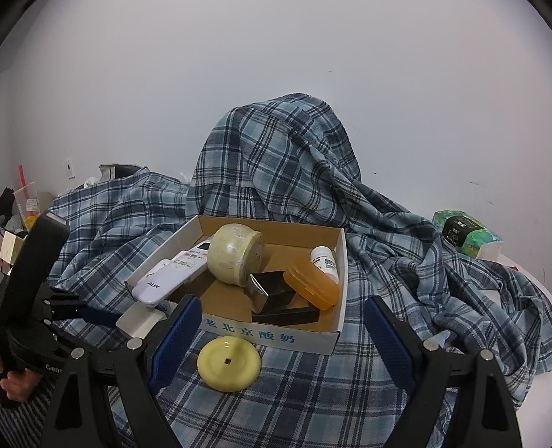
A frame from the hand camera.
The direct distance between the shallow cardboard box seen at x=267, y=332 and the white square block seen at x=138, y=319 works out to 5.5 inches.
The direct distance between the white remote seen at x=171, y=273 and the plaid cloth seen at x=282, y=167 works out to 7.9 inches.
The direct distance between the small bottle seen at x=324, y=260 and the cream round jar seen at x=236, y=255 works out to 4.1 inches.
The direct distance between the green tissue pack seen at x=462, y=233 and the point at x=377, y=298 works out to 13.1 inches.
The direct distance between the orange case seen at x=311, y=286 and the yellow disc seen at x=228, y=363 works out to 4.3 inches.
